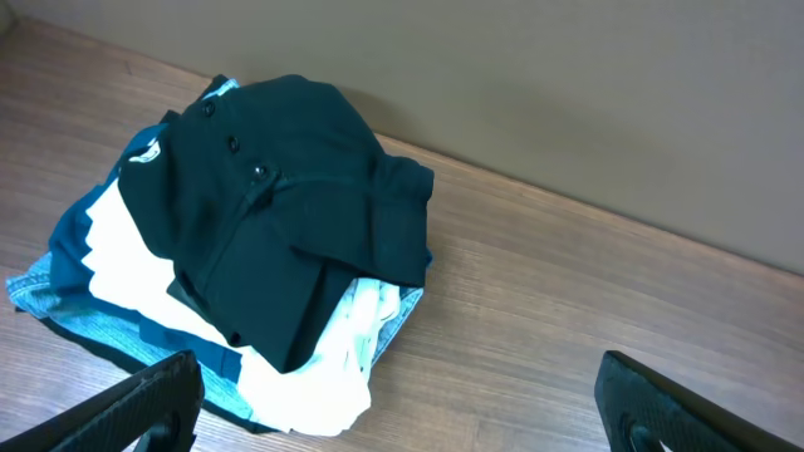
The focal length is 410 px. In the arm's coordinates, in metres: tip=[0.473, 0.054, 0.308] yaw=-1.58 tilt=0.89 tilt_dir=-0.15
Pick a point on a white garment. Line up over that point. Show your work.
White garment: at (322, 371)
Where the gripper would land: (348, 397)
Gap right in the image ≈ -0.019 m
Gap up in the image ≈ 0.016 m
Image right, in the arm's axes = (cos(yaw), sin(yaw)) = (cos(-1.58), sin(-1.58)) = (-0.009, -1.000)
Image up, in the arm's axes = (-sin(yaw), cos(yaw)) = (1.000, -0.009)
Move = gap right * image right + gap up * image up = -0.019 * (-0.009, -1.000) + 0.016 * (1.000, -0.009) = (0.016, 0.019) m
Goal = tip + move = (0.473, 0.054) + (0.016, 0.019) = (0.489, 0.073) m
Length of the move = sqrt(0.016^2 + 0.019^2) = 0.025 m
Lined up to begin with (within 0.02 m)? 0.025 >= 0.02, so no
